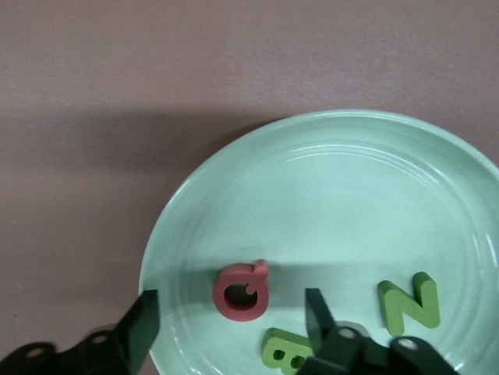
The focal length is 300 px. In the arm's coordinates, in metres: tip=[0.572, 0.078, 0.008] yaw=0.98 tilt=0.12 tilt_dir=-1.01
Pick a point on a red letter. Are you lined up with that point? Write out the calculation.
Red letter: at (242, 291)
Where the gripper would land: (231, 298)
Gap right in the picture ~ 0.006 m
Gap up in the picture ~ 0.003 m
Picture right, in the arm's axes = (cos(yaw), sin(yaw)) = (cos(0.98), sin(0.98)) = (0.557, 0.830)
Picture up, in the arm's axes = (-sin(yaw), cos(yaw)) = (-0.830, 0.557)
Move = gap right * picture right + gap up * picture up = 0.006 * (0.557, 0.830) + 0.003 * (-0.830, 0.557) = (0.001, 0.007) m
New position = tip + move = (0.572, 0.078) + (0.001, 0.007) = (0.573, 0.085) m
Distance to move = sqrt(0.001**2 + 0.007**2) = 0.007 m
Lined up (within 0.02 m)? 0.007 < 0.02, so yes
